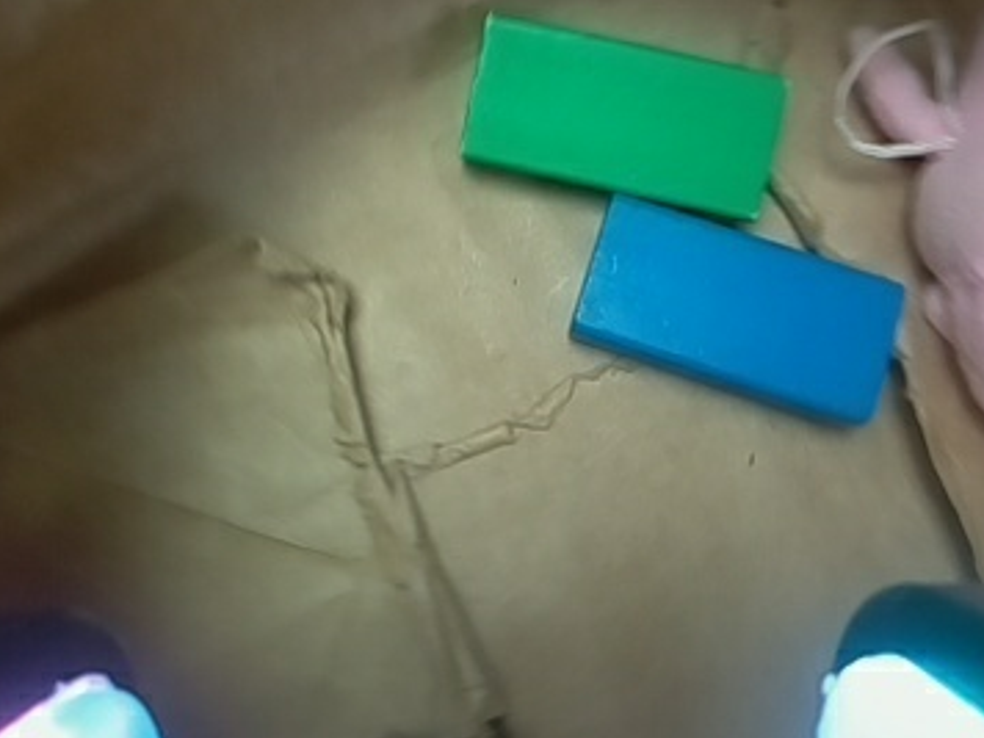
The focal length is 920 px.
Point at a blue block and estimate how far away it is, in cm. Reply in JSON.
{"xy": [761, 319], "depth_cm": 17.8}
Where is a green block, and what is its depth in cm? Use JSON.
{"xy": [570, 106], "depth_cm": 18.1}
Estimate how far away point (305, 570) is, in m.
0.184
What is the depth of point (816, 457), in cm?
19.2
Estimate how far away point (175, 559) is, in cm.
18.4
